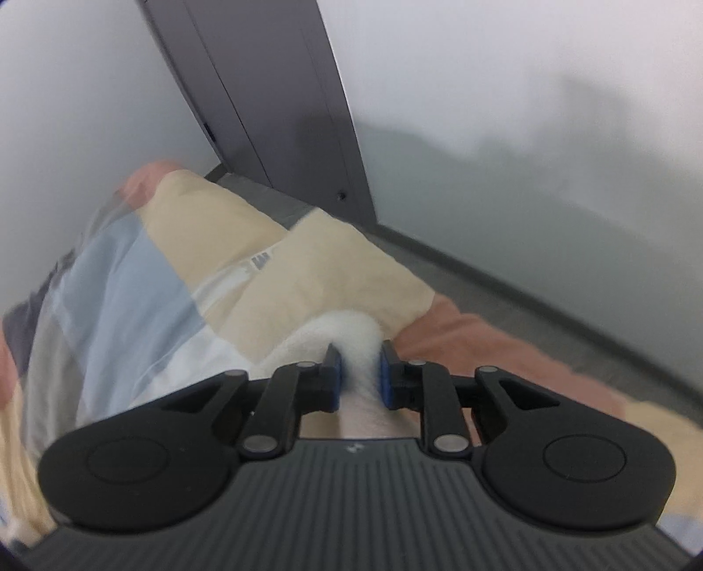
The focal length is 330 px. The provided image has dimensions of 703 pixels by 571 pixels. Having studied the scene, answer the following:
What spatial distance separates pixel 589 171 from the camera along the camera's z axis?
392mm

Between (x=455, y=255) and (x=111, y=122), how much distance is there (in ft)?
4.464

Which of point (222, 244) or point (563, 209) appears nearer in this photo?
point (222, 244)

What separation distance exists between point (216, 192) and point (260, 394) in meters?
0.254

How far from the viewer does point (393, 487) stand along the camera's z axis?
0.046 m

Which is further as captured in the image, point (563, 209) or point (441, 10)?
point (563, 209)

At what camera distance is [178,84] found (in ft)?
3.520

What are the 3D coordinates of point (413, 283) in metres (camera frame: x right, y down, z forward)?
(0.032, 0.006, 0.190)

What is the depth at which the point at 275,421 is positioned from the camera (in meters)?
0.064

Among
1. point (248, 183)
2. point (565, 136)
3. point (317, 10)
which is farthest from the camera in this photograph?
point (248, 183)

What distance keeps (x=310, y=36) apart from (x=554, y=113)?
1.602 ft

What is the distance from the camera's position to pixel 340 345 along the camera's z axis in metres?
0.124

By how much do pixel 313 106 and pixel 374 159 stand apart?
0.203m

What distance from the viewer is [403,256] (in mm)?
887

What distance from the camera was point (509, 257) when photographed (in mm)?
670

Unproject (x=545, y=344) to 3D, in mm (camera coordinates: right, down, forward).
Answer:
(430, 162, 654)

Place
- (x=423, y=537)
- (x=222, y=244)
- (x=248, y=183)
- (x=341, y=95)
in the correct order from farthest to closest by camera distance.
(x=248, y=183), (x=341, y=95), (x=222, y=244), (x=423, y=537)

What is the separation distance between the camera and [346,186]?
90.3cm

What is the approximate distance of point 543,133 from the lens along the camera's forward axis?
16.00 inches

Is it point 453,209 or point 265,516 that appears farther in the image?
point 453,209

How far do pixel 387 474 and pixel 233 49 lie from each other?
3.288 feet

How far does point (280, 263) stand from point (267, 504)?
13.7 centimetres

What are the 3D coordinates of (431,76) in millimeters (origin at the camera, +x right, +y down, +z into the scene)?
(121, -327, 464)
